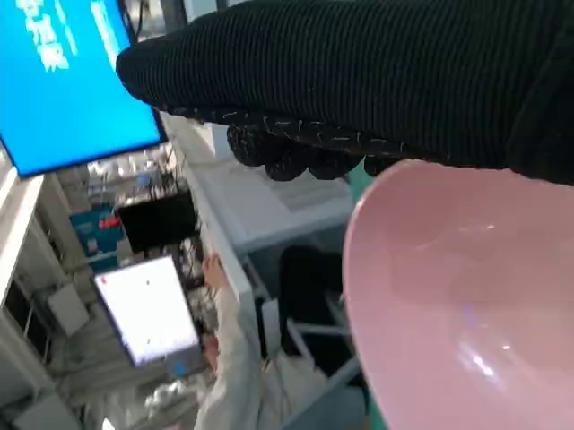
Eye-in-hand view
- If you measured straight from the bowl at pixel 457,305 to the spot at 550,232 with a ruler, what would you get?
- 2.6 inches
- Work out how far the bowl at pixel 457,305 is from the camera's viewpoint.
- 7.6 inches
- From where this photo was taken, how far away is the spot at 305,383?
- 40.0 inches
